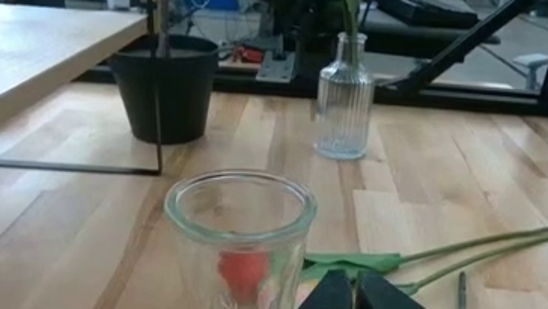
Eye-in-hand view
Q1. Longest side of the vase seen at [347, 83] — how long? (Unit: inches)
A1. ~5.0 inches

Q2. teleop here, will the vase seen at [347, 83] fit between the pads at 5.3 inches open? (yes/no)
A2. yes

